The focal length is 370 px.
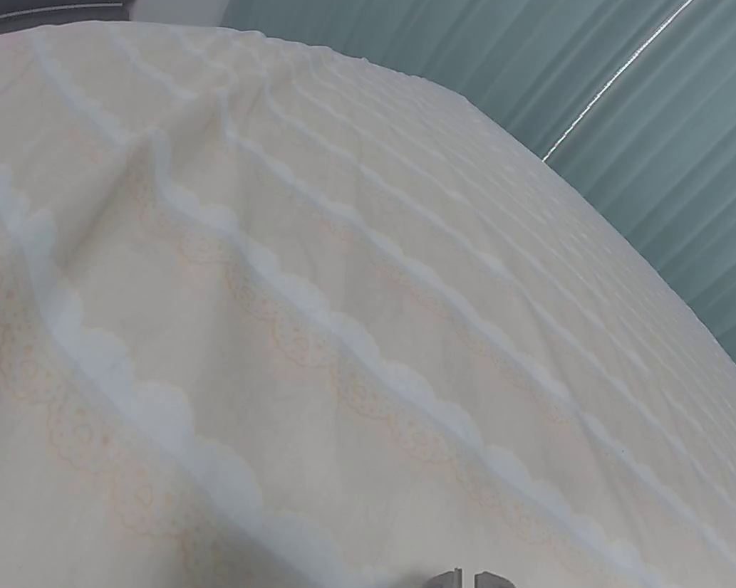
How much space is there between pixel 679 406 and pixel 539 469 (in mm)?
276

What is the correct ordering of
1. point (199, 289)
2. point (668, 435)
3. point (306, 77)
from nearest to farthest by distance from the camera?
point (199, 289), point (668, 435), point (306, 77)

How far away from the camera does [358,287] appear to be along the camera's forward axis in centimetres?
18.2

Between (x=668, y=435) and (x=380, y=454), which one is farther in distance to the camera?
(x=668, y=435)

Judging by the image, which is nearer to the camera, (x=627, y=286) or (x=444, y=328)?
(x=444, y=328)

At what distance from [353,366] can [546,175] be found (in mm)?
844

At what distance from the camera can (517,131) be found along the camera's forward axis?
126.2cm

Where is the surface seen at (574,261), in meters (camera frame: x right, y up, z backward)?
(0.243, 0.049, -0.406)

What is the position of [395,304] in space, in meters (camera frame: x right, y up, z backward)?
(0.013, -0.005, -0.185)

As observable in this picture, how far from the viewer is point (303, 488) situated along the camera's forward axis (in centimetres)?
10.2

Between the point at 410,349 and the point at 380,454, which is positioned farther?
the point at 410,349

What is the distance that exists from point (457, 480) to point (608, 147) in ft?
4.553

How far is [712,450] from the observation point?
0.256m

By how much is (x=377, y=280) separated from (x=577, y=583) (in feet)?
0.561

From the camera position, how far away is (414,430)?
134mm

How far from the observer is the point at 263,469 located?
10.2cm

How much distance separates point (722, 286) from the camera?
1002mm

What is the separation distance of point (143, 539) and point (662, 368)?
46.2 cm

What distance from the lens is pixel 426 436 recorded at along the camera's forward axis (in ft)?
0.438

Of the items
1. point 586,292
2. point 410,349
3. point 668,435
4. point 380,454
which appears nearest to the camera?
point 380,454

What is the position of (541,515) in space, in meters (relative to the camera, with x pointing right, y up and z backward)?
(0.070, -0.092, -0.123)

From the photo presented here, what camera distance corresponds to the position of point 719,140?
880 mm

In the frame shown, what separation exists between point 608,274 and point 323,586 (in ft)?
1.771
